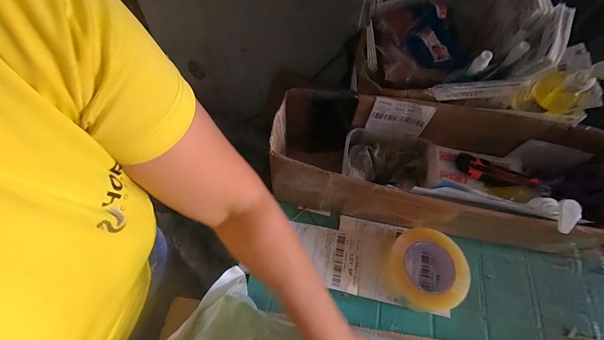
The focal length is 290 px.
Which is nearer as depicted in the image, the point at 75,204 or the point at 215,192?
the point at 75,204

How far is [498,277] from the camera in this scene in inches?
19.93

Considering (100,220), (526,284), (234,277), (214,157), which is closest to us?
(100,220)

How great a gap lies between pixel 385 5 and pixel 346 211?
375 mm

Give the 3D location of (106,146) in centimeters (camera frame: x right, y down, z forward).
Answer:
(-13.0, -1.6, 19.1)

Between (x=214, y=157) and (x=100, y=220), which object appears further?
(x=214, y=157)

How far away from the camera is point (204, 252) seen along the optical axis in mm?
832

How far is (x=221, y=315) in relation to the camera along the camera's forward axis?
41.1cm

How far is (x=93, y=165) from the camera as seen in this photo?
0.188 m

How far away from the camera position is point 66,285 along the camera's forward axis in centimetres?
18.4

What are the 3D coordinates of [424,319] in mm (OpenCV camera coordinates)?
(198, 240, 463)

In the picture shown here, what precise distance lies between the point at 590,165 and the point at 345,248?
1.450ft

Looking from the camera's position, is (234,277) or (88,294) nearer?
(88,294)

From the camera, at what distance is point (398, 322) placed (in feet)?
1.498

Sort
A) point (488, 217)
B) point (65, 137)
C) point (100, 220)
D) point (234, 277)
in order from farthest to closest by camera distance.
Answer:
point (234, 277), point (488, 217), point (100, 220), point (65, 137)

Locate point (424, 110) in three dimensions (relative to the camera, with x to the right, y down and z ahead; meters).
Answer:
(0.205, -0.100, 0.481)

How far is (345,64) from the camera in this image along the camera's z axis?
0.794 meters

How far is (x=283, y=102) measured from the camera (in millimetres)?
460

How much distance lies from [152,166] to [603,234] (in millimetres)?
558

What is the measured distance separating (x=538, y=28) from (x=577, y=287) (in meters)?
0.435

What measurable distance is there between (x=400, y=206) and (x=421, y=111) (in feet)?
0.551

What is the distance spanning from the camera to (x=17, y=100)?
14.1 centimetres

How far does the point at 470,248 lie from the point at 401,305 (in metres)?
0.176
